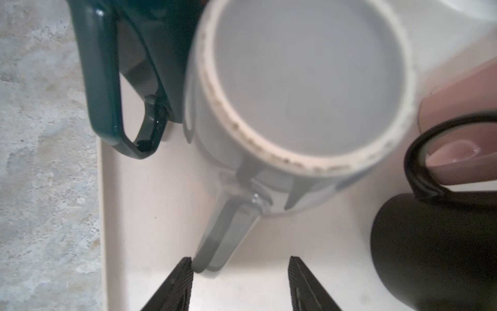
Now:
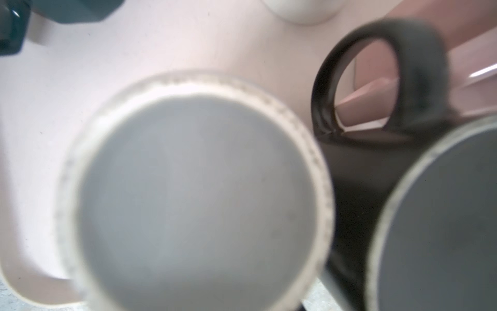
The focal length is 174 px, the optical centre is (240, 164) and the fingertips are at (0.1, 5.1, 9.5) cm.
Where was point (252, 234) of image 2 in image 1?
out of view
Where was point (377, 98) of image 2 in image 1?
[491, 162]
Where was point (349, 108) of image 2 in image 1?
[450, 170]
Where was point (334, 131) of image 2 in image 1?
[440, 193]
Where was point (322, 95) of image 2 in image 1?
[414, 163]
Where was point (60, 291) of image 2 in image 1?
out of view
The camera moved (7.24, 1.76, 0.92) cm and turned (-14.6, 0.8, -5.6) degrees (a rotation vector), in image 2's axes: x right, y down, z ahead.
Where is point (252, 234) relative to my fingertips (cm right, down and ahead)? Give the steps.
In image 1: out of view, so can't triangulate
Depth by eye ≈ 6.5 cm
Right of the camera ≈ 0.4 cm
Down from the camera ≈ 2.4 cm
From the fingertips = (right, down, depth) - fingertips = (0.4, 2.4, 6.5) - (0.1, 5.1, 9.5) = (0.3, -2.7, -3.0) cm
If I closed now, would that point be between the fingertips? no
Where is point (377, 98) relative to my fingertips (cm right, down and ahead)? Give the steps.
In image 1: (491, 162)
Lens distortion: small
Without the rotation = (491, 162) rotated by (14.6, -0.8, 5.6) degrees = (489, 142)
Shift in x = 489 - 377 = 112 px
Pixels from centre = 489 - 240 = 249 px
Depth = (focal length * move right - pixels from centre * move ahead) / shift = (174 * 7.24 - 249 * 0.92) / 112 = (1259.76 - 229.08) / 112 = 1030.68 / 112 = 9.2 cm
Right of the camera ≈ 7.3 cm
Down from the camera ≈ -3.3 cm
From the fingertips = (right, down, depth) - fingertips = (7.3, -3.3, 9.2) - (0.1, 5.1, 9.5) = (7.2, -8.4, -0.3) cm
If I closed now, would that point be between the fingertips? no
